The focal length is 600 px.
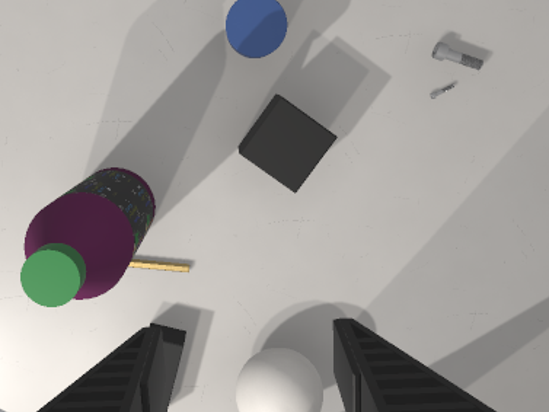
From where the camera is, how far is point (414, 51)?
0.450 meters

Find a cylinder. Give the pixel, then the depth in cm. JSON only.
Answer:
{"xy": [255, 25], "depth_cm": 40.4}

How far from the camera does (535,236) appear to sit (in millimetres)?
487

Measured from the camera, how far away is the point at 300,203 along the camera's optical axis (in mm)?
469

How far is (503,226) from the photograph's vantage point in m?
0.483

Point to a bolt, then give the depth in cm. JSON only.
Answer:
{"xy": [455, 56], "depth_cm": 44.3}

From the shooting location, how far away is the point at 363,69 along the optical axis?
0.450 meters

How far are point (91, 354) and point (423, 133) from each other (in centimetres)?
31.7

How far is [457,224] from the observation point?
0.481 metres

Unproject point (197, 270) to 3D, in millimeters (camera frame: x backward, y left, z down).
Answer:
(-474, 62, 51)

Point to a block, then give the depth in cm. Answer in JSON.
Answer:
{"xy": [286, 143], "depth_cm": 40.9}

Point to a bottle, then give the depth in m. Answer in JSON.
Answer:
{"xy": [86, 238], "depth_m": 0.318}

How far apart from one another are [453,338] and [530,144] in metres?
0.164

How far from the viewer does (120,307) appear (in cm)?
47.7

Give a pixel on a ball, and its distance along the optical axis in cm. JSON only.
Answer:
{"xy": [278, 393], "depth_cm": 43.2}

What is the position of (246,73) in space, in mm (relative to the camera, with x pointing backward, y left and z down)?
(-445, 21, -99)

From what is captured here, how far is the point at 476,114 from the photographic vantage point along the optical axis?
46.3cm
